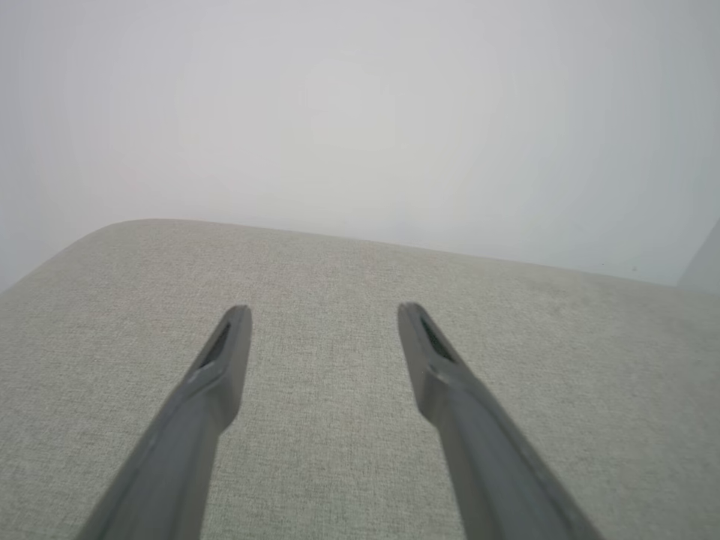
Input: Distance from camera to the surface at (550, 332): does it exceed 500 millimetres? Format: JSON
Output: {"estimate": false}
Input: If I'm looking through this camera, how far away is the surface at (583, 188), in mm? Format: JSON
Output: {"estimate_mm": 671}
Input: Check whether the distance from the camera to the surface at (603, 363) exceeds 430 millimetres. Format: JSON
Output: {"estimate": false}
